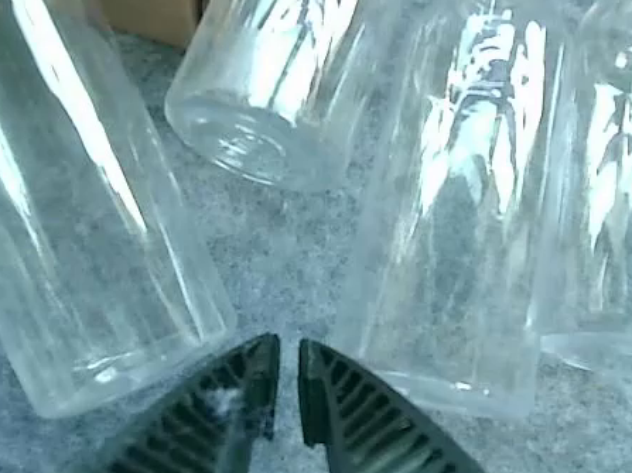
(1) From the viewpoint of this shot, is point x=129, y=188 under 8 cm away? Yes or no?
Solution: No.
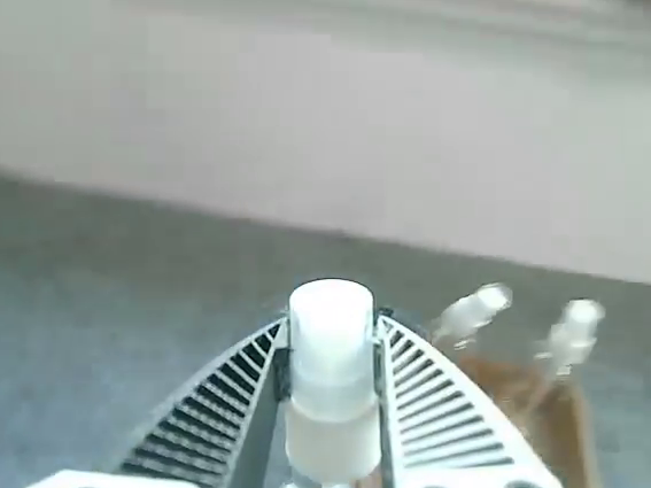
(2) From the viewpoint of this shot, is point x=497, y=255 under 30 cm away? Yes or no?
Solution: No.
